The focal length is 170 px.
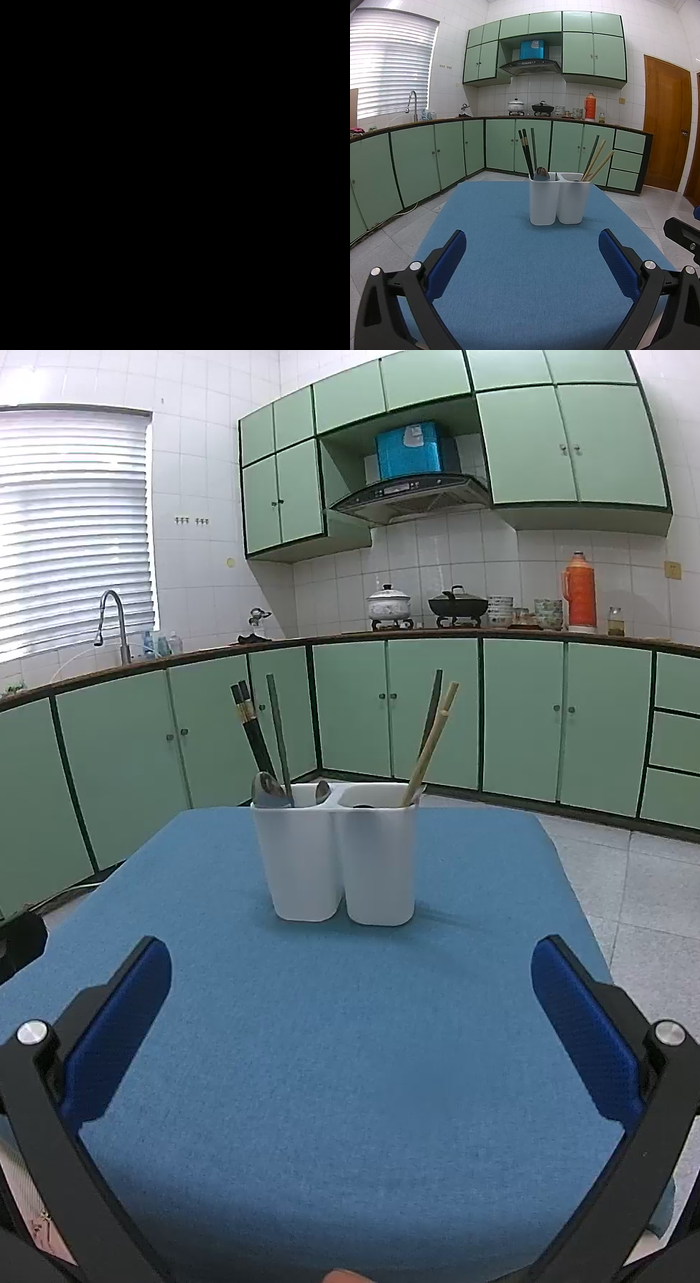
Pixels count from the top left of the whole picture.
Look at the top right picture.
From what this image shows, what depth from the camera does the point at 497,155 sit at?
88.00 inches

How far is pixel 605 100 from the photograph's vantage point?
1935 millimetres

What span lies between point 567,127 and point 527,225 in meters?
1.590

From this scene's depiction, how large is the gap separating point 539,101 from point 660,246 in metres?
2.325

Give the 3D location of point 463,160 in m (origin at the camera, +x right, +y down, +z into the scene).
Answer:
(-0.745, -0.185, 1.896)

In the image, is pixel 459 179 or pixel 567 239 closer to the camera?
pixel 567 239

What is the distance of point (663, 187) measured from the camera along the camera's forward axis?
6.275 ft

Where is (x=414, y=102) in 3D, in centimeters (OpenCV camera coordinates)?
(-131.2, -87.7, 149.0)

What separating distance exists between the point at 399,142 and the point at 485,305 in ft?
4.584

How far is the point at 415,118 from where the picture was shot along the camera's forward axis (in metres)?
1.508

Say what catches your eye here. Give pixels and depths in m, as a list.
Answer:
- tiled floor (653, 205): 1.467 m
- spoon (542, 172): 0.367 m
- white two-compartment utensil holder (554, 200): 0.386 m
- blue table mat (522, 269): 0.271 m

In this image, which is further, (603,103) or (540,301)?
(603,103)

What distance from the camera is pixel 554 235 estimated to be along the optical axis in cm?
36.9

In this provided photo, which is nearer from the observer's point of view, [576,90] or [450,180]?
[450,180]

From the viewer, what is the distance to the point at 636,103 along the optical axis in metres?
1.754

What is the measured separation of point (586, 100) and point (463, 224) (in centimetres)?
178.8

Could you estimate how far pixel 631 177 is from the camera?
1.635 m

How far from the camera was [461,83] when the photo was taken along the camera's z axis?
7.161 ft
